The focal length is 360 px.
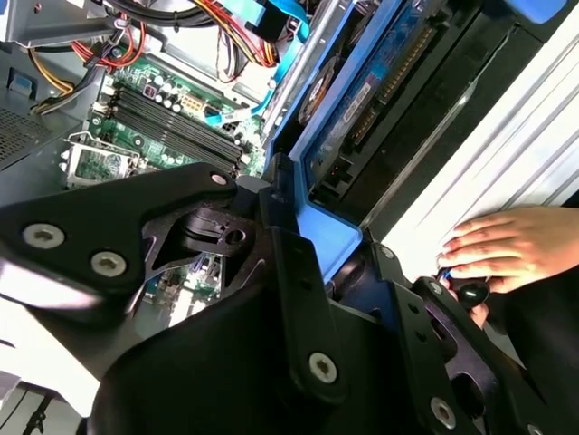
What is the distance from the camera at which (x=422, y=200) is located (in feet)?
1.409

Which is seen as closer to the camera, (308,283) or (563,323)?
(308,283)

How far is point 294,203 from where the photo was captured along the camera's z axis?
0.128m

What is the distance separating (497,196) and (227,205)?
0.417 meters

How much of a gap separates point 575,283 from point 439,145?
45.6cm

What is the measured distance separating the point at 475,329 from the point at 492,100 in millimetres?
144

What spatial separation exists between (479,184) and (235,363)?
16.88 inches

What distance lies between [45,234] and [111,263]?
0.042 ft

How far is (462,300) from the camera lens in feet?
1.457

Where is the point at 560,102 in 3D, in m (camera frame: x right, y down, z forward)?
(0.285, -0.118, 0.371)

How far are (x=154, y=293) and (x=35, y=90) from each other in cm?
25.2

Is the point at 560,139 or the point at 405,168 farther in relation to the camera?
the point at 560,139

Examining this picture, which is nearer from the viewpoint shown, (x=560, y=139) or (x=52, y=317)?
(x=52, y=317)

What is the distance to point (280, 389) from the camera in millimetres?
63

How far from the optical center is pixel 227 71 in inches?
13.06

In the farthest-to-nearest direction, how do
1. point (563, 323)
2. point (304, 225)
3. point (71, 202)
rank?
point (563, 323) > point (304, 225) > point (71, 202)

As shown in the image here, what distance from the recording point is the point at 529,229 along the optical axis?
16.16 inches

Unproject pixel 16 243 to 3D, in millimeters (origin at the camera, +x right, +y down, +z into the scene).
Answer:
(-47, 5, 61)

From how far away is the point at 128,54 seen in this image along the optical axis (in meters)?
0.315

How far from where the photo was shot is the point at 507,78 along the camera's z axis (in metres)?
0.191

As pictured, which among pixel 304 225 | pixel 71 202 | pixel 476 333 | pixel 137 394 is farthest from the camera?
pixel 304 225

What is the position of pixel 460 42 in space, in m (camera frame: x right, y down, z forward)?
(0.057, -0.057, 0.117)

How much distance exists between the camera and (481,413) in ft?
0.293
